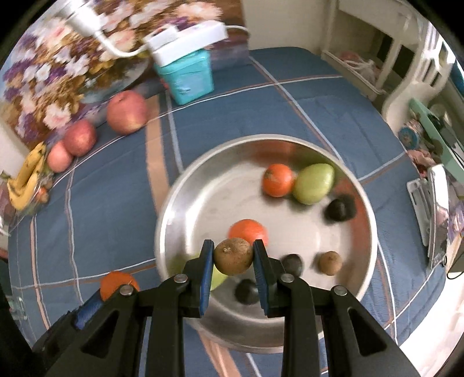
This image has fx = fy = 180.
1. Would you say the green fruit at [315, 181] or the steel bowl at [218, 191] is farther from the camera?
Out of the green fruit at [315, 181] and the steel bowl at [218, 191], the one further from the camera is the steel bowl.
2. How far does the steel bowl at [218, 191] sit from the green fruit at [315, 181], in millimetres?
The segment joining the green fruit at [315, 181] and the steel bowl at [218, 191] has a length of 109mm.
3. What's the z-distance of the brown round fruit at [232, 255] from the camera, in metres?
The depth of the brown round fruit at [232, 255] is 0.11m.
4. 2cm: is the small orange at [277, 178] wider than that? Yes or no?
yes
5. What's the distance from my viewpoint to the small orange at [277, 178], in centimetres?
Seen from the camera, the small orange at [277, 178] lies at a depth of 18cm.
